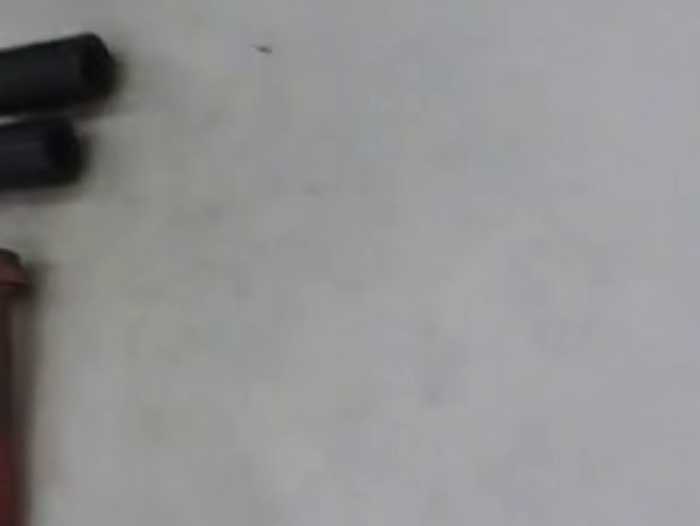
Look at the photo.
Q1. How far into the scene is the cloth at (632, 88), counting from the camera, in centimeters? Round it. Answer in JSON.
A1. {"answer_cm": 27}

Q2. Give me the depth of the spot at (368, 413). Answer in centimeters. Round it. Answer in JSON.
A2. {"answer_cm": 28}

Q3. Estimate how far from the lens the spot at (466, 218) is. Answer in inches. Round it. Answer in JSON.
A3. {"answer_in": 11}

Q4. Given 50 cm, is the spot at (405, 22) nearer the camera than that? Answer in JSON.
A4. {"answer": true}

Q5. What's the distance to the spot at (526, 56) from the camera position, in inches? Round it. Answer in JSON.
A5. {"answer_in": 11}

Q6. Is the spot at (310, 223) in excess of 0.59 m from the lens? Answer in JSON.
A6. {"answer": false}

